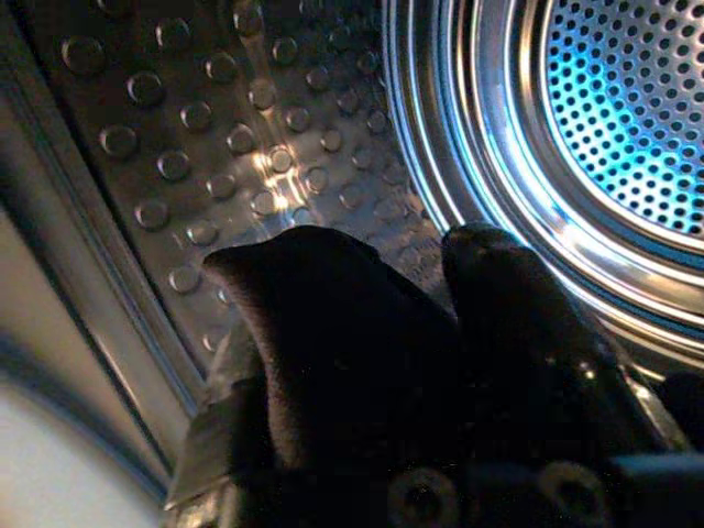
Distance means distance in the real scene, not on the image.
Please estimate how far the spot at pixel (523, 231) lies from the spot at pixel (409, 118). 16.6 centimetres.
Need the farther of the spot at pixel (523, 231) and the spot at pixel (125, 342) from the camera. The spot at pixel (523, 231).
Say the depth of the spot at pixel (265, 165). 37.1 centimetres.
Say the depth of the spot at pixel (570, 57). 42.8 centimetres.
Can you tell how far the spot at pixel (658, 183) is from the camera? 42.0 centimetres.
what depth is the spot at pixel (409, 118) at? 45.1 centimetres.
